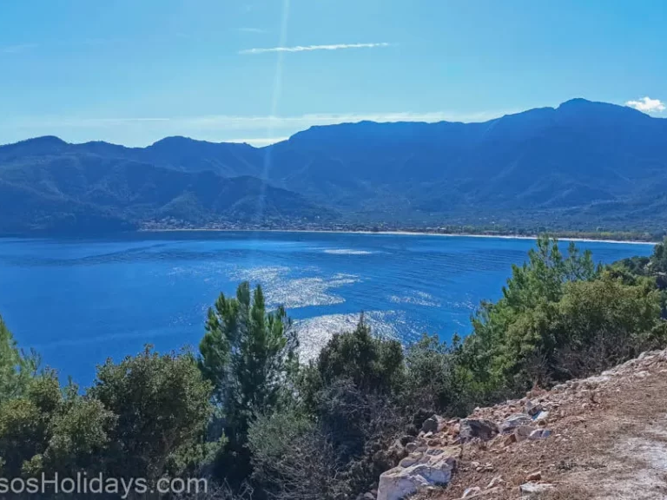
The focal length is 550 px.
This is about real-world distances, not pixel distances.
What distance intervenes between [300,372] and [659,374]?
9.43 meters

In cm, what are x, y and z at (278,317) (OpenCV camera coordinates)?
(-227, 280, 2318)

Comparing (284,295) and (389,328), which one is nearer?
(389,328)

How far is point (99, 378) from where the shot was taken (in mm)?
11745

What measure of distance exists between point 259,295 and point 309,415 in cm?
946

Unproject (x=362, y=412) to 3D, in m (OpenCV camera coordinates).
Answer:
(0.61, 3.41, 11.58)

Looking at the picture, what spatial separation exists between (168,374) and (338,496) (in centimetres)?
447

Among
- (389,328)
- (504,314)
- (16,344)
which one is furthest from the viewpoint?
(389,328)

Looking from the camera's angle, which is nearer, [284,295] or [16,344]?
[16,344]

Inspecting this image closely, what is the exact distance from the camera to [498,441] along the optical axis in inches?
255

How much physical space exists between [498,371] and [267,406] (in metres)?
8.82

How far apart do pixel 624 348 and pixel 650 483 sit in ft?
24.8

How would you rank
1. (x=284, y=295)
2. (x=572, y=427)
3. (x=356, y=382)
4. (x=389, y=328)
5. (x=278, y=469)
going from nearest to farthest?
(x=572, y=427) → (x=278, y=469) → (x=356, y=382) → (x=389, y=328) → (x=284, y=295)

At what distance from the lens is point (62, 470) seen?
994 cm

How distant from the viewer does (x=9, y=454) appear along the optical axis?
10457mm

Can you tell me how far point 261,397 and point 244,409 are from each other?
0.73 meters

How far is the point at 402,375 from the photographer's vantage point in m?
13.6

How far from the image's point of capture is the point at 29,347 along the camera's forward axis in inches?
1841

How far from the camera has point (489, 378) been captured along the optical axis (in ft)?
49.0

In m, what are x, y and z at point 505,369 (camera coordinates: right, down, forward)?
(4.21, 2.92, 13.32)

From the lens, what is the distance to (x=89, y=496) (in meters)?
9.98

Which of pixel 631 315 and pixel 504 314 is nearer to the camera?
pixel 631 315

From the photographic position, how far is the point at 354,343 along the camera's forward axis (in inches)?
542
